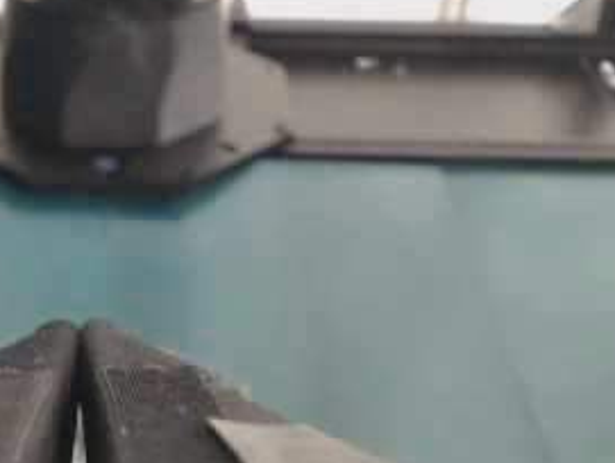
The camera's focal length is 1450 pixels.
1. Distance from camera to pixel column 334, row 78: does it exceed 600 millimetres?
yes
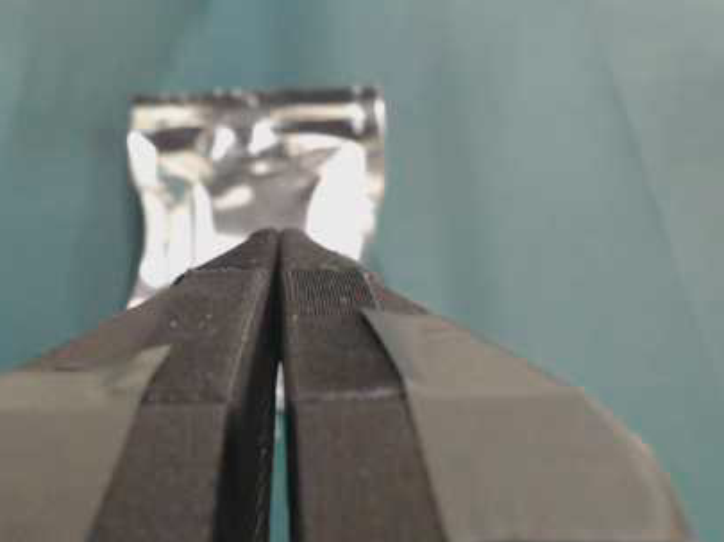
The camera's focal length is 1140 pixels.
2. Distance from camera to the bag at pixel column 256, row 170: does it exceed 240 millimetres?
yes
